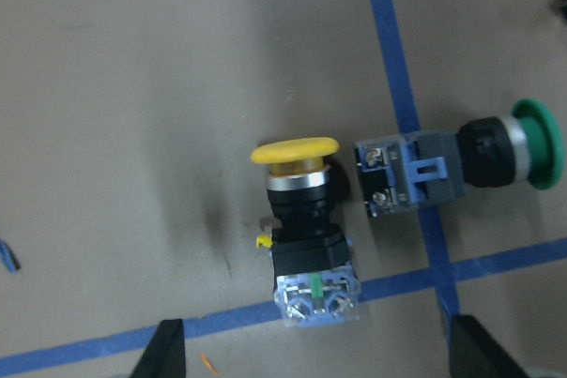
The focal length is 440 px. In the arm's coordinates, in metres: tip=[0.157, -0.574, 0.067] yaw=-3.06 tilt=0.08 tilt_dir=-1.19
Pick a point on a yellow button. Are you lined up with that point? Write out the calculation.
Yellow button: pixel (286, 151)
Where the gripper would land: (310, 305)
Error right in the picture ≈ -0.009 m
Error up in the picture ≈ 0.065 m
Picture right, in the arm's axes = (cos(yaw), sin(yaw)) = (cos(-3.06), sin(-3.06)) = (-0.997, -0.082)
Picture up, in the arm's axes = (-sin(yaw), cos(yaw)) = (0.082, -0.997)
Move = error right × picture right + error up × picture up = -0.009 × (-0.997, -0.082) + 0.065 × (0.082, -0.997) = (0.014, -0.064) m
New position = tip + move = (0.157, -0.574) + (0.014, -0.064) = (0.171, -0.638) m
Length of the move = √(0.014² + (-0.064)²) = 0.066 m
Lined up (within 0.02 m)? 0.066 ≥ 0.02, so no
